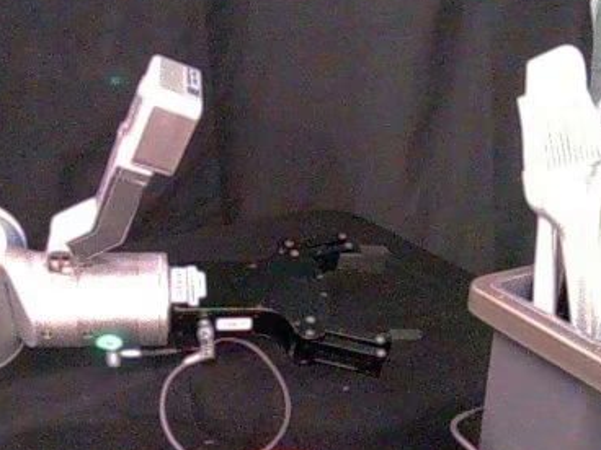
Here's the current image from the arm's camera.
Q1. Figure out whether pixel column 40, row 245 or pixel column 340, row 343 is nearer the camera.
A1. pixel column 340, row 343

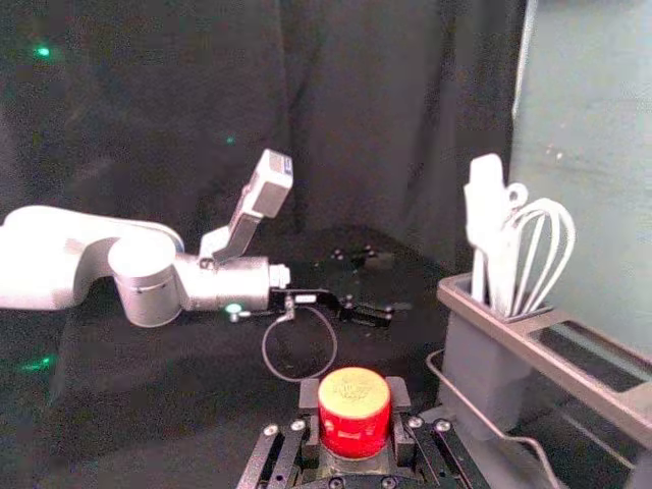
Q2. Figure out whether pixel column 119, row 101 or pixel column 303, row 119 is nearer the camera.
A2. pixel column 119, row 101

